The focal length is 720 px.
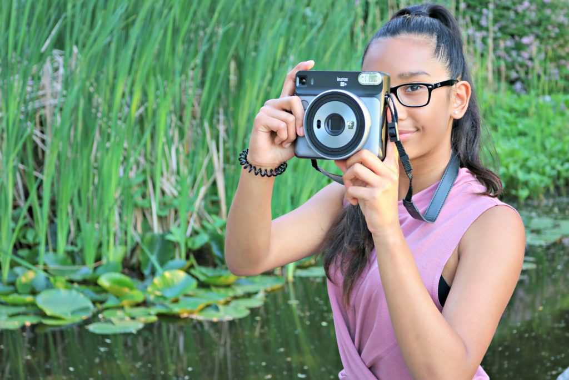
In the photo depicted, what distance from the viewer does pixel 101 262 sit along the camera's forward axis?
3.10 m

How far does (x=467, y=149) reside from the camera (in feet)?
4.58

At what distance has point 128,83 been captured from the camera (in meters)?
2.93

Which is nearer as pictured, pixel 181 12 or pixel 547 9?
pixel 181 12

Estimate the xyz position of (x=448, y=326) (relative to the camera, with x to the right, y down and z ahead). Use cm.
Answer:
(25, 20, 108)

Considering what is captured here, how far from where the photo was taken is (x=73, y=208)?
3.27m

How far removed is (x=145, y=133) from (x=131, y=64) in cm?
38

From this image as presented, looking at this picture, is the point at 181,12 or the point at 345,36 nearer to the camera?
the point at 181,12

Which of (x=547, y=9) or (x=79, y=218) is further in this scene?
(x=547, y=9)

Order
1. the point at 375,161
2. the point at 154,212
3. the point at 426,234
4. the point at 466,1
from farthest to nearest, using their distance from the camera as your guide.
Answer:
the point at 466,1
the point at 154,212
the point at 426,234
the point at 375,161

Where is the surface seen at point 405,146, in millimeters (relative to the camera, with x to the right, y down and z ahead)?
(211, -76, 1258)

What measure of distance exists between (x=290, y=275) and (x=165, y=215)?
64cm

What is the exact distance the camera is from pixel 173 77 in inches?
123

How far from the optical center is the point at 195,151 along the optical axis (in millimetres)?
3264

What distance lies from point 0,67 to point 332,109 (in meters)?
2.10

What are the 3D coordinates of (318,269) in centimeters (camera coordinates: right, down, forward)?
(16, 38, 343)

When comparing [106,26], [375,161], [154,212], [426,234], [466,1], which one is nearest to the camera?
[375,161]

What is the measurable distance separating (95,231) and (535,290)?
76.1 inches

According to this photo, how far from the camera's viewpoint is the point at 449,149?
1380mm

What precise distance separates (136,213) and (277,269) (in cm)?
71

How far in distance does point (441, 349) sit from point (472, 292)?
5.0 inches

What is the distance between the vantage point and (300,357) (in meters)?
2.47

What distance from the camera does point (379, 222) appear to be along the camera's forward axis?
1048 millimetres
